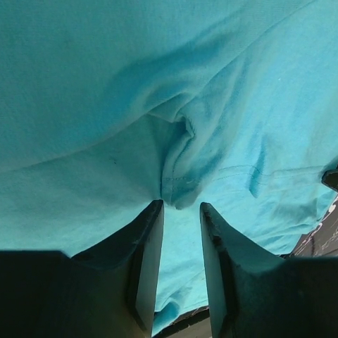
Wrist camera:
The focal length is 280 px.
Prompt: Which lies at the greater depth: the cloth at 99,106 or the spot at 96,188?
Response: the spot at 96,188

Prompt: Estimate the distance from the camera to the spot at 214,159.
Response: 5.9in

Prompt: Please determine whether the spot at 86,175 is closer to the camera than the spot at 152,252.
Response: no

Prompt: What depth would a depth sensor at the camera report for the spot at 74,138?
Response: 4.1in

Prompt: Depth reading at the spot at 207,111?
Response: 4.8in

